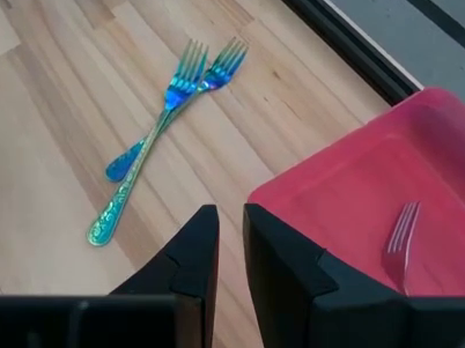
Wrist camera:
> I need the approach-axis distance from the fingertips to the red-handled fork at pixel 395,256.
Approx. 15.6 cm.
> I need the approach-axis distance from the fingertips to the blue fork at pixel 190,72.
Approx. 27.8 cm.
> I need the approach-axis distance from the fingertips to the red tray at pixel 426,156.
Approx. 20.9 cm.
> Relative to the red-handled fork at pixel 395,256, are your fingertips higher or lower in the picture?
In the picture, the fingertips appear higher than the red-handled fork at pixel 395,256.
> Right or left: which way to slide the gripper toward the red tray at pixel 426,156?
Right, I think.
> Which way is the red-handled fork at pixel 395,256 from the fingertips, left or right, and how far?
Approximately 14.7 cm right.
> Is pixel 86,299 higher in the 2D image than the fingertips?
No.
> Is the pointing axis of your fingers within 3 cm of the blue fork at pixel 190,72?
yes
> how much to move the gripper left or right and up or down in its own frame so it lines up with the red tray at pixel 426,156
Shift 18.9 cm right and 6.2 cm down.
